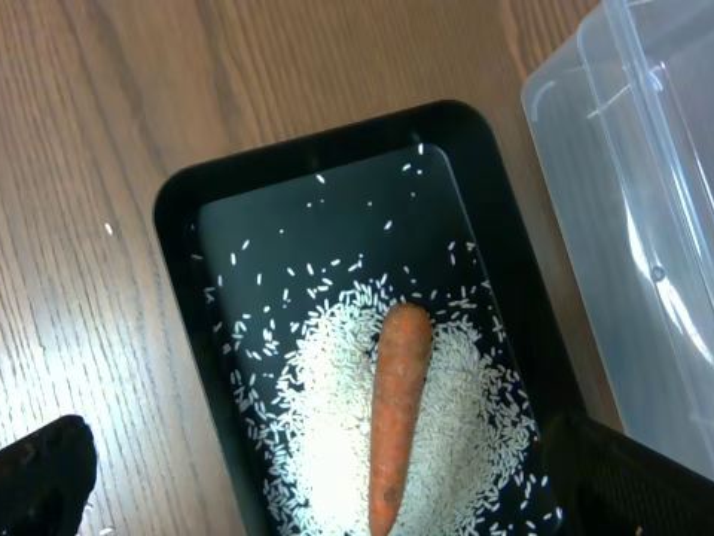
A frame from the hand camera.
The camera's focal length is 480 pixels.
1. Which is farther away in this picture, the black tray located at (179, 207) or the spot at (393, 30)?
spot at (393, 30)
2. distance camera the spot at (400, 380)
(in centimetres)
26.1
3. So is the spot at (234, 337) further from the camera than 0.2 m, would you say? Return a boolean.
true
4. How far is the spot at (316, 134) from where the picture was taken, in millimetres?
258
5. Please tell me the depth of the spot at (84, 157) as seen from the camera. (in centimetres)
26.1
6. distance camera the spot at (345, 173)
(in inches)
11.4
